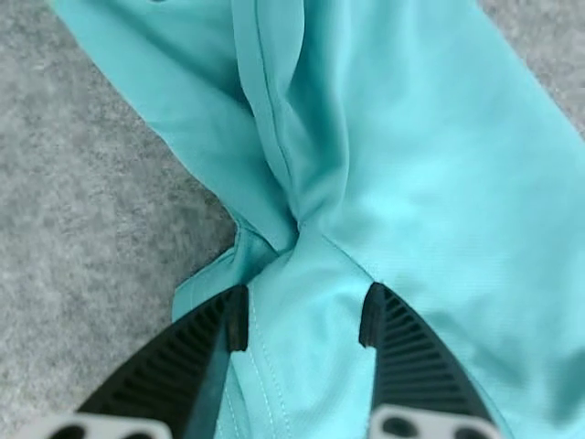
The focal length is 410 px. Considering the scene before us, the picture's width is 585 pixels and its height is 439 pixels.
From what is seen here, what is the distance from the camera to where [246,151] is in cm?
15.7

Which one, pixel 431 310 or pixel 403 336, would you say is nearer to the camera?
pixel 403 336

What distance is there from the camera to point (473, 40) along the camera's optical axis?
17.0cm

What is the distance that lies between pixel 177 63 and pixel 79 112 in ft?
0.169

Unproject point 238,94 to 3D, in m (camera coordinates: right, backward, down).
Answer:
(-0.018, -0.158, -0.046)

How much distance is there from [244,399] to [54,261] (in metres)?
0.094

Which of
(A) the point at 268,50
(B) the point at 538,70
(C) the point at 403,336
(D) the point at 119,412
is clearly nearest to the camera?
(D) the point at 119,412

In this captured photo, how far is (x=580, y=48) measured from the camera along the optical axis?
0.194 metres

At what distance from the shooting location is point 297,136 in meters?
0.152

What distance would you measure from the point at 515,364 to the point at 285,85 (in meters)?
0.135

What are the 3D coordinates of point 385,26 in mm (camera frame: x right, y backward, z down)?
(38, -160, -72)

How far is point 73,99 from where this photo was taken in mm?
174

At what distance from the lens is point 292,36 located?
5.78 inches

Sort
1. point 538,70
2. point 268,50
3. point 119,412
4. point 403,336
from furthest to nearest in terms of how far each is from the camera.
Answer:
point 538,70
point 268,50
point 403,336
point 119,412

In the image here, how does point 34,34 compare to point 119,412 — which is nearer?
point 119,412

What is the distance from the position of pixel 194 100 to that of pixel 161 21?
3.0 centimetres

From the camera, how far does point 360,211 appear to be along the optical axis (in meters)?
0.154

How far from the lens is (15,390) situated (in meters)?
0.163

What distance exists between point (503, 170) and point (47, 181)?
0.608ft

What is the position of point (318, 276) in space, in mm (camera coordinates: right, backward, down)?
(12, -150, 23)

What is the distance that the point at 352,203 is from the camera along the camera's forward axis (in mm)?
154

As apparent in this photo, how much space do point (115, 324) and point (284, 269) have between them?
0.245ft

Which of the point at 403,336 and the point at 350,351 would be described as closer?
the point at 403,336
